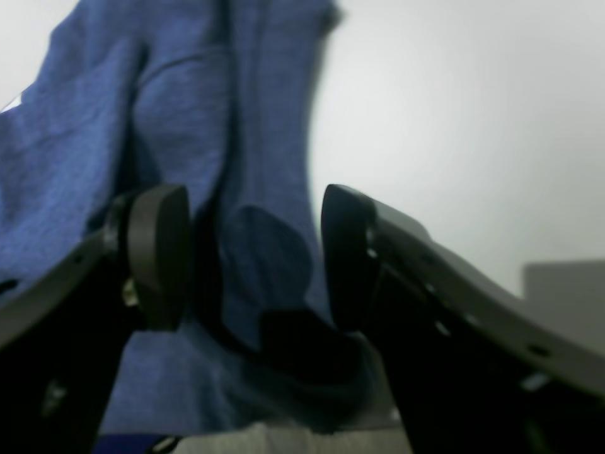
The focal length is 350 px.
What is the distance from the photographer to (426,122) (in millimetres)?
119

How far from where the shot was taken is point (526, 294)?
11.2cm

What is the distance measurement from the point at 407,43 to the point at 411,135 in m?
0.03

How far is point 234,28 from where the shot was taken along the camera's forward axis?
137mm

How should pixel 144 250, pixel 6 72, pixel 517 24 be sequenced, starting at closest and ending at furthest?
pixel 144 250 → pixel 517 24 → pixel 6 72

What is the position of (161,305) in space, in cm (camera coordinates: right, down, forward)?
(-3.6, 2.0, 8.5)

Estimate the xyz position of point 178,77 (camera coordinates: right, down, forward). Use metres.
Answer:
(-0.051, -0.061, 0.138)

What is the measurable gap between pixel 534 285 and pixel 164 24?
0.17 m

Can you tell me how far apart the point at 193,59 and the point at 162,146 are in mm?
37

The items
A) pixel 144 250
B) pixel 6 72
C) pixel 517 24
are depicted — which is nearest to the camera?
pixel 144 250

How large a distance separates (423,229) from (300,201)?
0.144ft

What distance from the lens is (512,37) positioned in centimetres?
10.8

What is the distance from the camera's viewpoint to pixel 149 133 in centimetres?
14.1

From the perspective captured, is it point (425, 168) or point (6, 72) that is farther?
point (6, 72)

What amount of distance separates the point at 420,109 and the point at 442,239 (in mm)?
44

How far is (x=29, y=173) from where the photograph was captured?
0.16 m

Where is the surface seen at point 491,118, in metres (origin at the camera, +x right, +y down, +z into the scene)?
(0.058, -0.034, 0.112)

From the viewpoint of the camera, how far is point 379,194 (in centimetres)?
12.7

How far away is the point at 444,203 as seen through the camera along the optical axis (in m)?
0.12

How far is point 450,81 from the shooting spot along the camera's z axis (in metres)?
0.12

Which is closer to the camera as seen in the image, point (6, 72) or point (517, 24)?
point (517, 24)

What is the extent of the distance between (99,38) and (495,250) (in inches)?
7.36

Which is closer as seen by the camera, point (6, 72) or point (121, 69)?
point (121, 69)
